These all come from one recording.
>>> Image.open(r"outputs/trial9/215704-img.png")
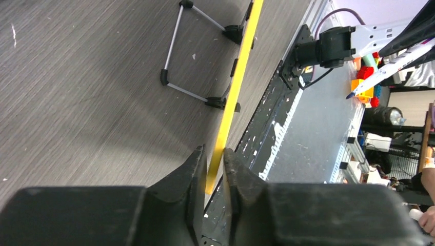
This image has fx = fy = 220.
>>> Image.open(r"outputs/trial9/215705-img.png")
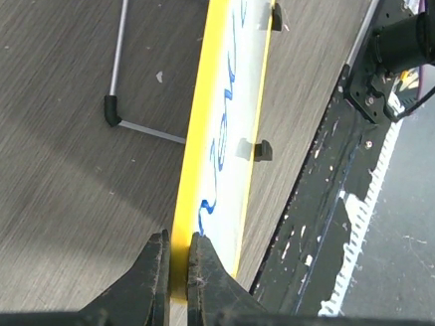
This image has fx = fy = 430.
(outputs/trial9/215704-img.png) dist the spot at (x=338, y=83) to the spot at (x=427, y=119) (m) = 2.73
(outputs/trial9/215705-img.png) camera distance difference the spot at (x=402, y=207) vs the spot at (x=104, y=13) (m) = 0.23
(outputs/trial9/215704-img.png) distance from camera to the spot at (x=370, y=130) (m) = 3.16
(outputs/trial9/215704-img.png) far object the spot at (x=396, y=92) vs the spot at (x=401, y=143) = spot at (x=396, y=92)
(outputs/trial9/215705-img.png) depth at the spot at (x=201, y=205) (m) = 0.14
